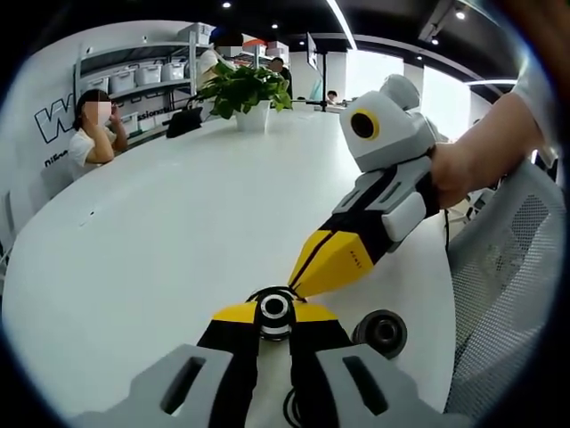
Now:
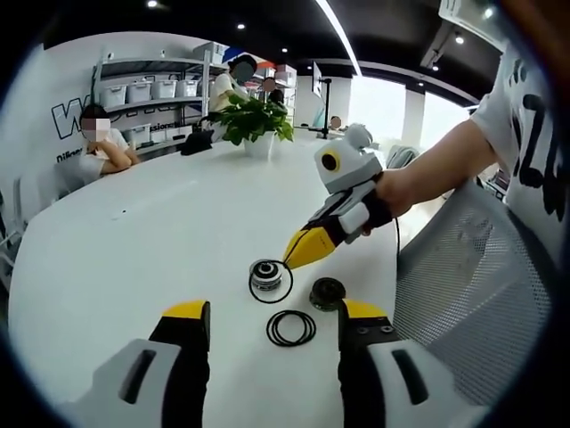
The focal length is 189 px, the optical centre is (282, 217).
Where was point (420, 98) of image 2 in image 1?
[419, 72]
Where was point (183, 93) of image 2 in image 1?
[169, 76]
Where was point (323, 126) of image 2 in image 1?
[321, 98]
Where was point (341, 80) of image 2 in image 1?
[336, 54]
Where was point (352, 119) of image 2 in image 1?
[349, 93]
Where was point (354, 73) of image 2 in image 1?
[349, 47]
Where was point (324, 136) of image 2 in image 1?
[323, 109]
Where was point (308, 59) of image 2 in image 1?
[300, 34]
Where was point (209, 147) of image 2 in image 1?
[198, 126]
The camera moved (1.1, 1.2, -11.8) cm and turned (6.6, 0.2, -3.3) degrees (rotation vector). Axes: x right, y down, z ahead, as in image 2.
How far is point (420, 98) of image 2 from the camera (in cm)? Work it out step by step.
Same point in image 1: (419, 72)
Lens distortion: too large to triangulate
Depth: about 325.7 cm
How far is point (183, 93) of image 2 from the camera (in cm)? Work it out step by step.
Same point in image 1: (169, 76)
Lens distortion: too large to triangulate
Depth: about 167.2 cm
